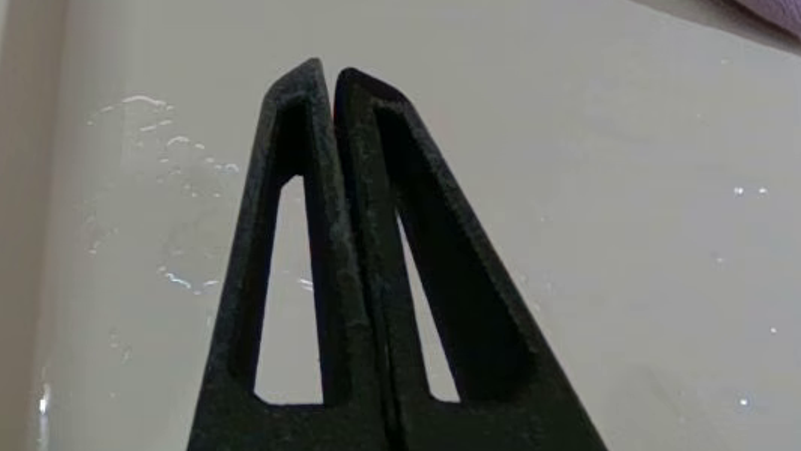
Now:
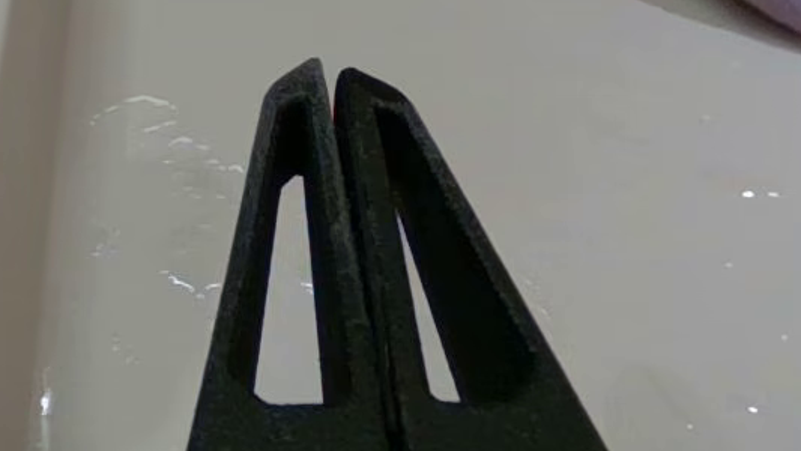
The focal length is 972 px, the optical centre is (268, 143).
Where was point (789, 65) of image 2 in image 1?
[779, 63]
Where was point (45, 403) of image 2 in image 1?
[44, 399]
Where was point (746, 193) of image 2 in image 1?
[735, 188]
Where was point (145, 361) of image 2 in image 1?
[143, 358]
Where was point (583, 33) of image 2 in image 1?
[575, 33]
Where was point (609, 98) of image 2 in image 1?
[600, 96]
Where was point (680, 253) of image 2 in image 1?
[671, 248]
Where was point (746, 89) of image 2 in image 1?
[735, 87]
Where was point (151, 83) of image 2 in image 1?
[147, 83]
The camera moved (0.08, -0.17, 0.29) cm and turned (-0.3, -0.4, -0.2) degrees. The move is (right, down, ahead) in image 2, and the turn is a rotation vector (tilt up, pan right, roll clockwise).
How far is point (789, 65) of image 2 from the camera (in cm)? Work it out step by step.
Match in image 1: (779, 63)
Lens distortion: small
With the camera's turn undone = (779, 63) rotated by (0.3, 0.4, 0.2) degrees = (788, 59)
Parallax in y = 59 − 65 = -6 px, too small to triangulate
Depth by eye ≈ 32.4 cm
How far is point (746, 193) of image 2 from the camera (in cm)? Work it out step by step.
Match in image 1: (735, 188)
Lens distortion: small
With the camera's turn undone = (735, 188) rotated by (0.3, 0.4, 0.2) degrees = (743, 185)
Parallax in y = 185 − 193 = -8 px, too small to triangulate
Depth by eye ≈ 29.3 cm
